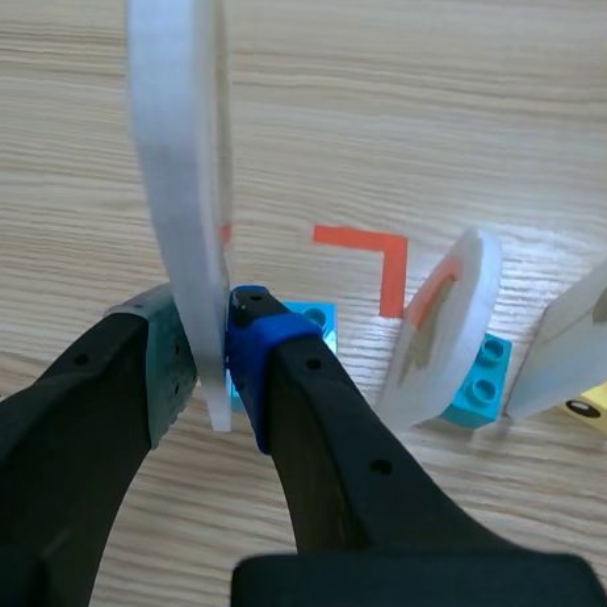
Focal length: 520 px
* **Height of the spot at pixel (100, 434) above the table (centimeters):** 11.8
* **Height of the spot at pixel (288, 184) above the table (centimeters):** 0.0
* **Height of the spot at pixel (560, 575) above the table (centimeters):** 14.9
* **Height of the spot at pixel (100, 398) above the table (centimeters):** 12.1
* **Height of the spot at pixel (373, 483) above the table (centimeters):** 13.9
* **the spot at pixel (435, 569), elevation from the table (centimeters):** 14.9
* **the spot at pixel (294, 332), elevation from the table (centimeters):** 11.2
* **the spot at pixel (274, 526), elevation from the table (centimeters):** 0.0
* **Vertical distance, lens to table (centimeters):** 20.6
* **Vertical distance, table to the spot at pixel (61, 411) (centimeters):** 13.1
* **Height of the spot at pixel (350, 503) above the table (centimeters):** 14.1
